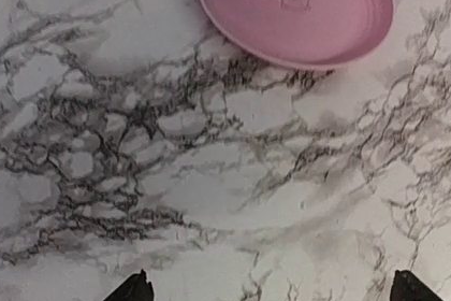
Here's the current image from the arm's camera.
Which lateral direction should the end effector move to line up with the pink plate seen at <321, 26>? -> Right
Which way in the image should the gripper move, vertically, to back off from the pink plate seen at <321, 26>? Reply with up or down. -> Down
